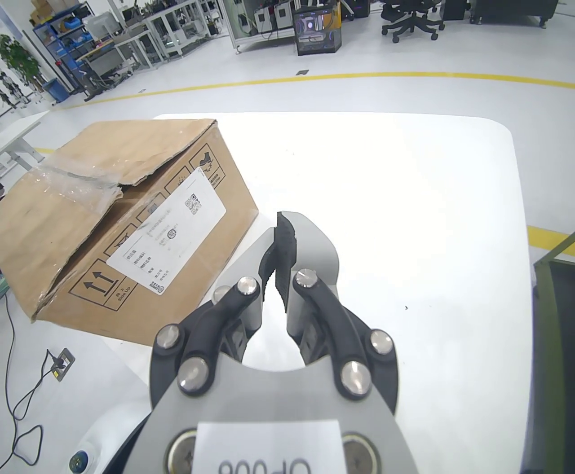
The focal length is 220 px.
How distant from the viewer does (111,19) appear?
12.176 feet

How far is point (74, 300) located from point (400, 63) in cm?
265.0

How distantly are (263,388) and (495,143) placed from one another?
1.605ft

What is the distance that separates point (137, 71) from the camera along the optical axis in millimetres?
4140

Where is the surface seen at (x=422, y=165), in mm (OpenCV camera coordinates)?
(232, -102, 341)

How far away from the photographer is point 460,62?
1.705 m

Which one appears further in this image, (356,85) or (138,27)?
(138,27)

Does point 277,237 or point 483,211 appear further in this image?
point 483,211

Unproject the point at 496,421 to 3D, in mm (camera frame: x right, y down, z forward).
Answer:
(189, 169, 159)

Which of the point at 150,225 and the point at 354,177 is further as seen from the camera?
the point at 354,177

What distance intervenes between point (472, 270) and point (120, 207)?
0.378 m

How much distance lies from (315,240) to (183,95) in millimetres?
3237

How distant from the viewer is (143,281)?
21.9cm

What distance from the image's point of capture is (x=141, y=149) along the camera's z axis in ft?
0.807

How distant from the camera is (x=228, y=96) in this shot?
7.402ft

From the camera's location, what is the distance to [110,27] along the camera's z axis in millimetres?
3741

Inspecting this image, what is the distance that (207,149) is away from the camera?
0.809ft
